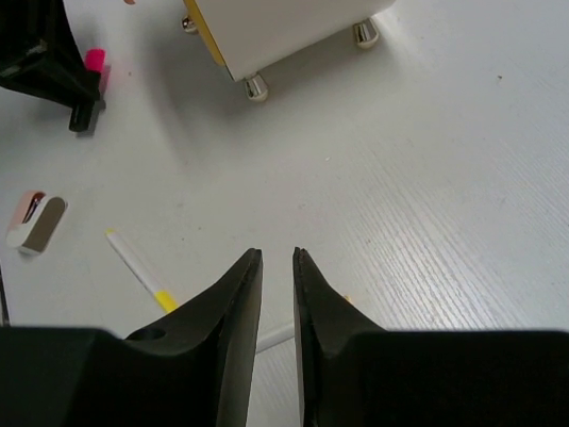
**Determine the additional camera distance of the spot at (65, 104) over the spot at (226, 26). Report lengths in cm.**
16.7

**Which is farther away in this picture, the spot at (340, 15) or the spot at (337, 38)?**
spot at (337, 38)

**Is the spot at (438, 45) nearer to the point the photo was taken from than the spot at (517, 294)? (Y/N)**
N

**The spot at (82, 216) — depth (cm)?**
44.2

